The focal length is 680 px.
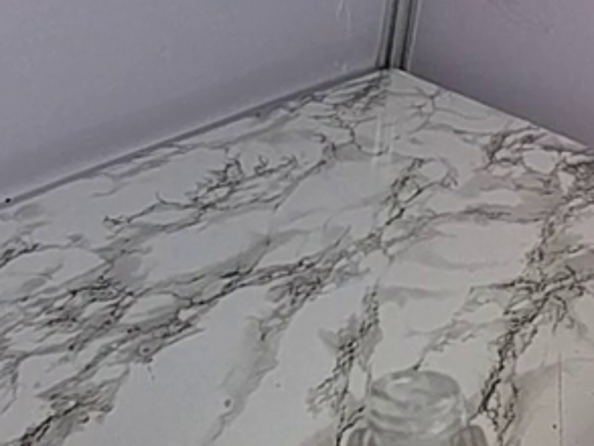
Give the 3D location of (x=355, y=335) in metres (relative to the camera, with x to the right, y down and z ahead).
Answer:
(0.038, 0.075, 0.455)

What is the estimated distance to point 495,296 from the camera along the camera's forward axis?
1.611 ft

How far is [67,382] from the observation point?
404mm

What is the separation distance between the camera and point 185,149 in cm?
65.5

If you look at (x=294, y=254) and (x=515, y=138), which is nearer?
(x=294, y=254)

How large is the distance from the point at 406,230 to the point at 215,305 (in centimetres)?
17.8

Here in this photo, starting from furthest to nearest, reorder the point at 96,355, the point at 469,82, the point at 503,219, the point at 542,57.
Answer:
the point at 469,82
the point at 542,57
the point at 503,219
the point at 96,355

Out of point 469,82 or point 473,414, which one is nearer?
point 473,414

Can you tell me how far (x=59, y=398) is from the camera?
0.394 meters

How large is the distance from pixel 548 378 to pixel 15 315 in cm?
36.1

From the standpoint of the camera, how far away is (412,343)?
44.9 centimetres

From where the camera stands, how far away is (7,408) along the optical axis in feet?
1.252

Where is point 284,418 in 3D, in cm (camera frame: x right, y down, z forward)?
(-0.9, 11.5, 39.4)

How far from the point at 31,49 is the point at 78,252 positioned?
0.583 feet

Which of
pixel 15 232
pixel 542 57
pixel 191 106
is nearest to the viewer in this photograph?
pixel 15 232

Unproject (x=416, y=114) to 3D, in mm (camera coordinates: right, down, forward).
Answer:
(134, -122, 752)

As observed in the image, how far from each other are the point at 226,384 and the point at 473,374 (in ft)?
0.515

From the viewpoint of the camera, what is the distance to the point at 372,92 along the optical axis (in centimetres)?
79.9

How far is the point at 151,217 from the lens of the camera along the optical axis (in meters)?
0.556

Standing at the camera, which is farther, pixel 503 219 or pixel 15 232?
pixel 503 219

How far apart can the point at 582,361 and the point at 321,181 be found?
0.286 m

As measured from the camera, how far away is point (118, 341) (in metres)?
0.437

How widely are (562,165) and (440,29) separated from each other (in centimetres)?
28.6
